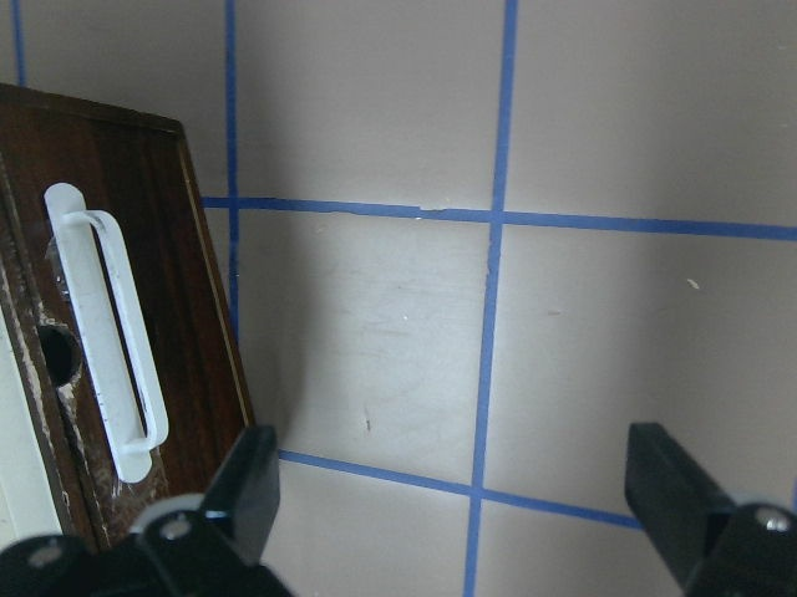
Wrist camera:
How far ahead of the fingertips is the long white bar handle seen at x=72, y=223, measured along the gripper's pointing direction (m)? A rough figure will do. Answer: Close to 0.22 m.
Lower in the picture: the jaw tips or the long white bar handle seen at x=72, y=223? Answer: The jaw tips are lower in the picture.
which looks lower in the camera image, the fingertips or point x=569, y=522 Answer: Point x=569, y=522 is lower in the camera image.
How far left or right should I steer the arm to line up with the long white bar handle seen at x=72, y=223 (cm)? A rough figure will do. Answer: Maybe 23 cm left.
